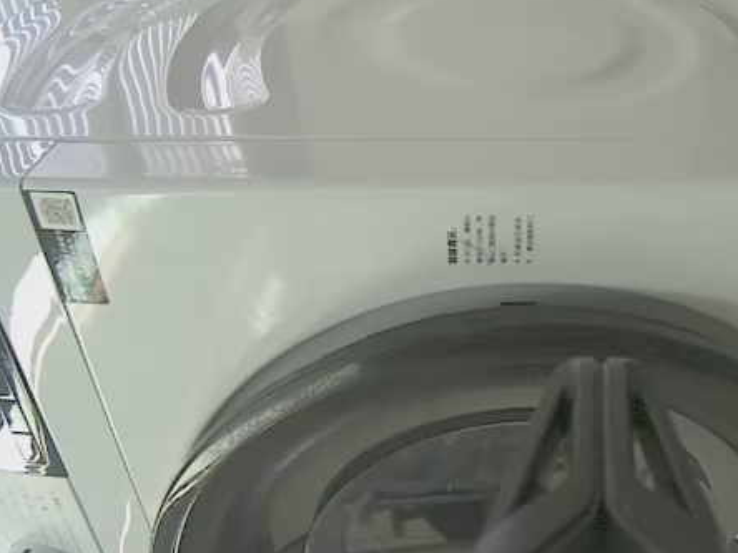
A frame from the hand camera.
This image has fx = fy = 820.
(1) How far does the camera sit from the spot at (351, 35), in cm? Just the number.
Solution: 65.0
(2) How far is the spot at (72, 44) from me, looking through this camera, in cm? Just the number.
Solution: 66.1
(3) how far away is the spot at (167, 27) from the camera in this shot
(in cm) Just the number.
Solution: 69.0
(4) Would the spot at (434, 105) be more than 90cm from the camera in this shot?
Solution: no
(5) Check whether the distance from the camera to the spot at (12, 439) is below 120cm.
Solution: yes
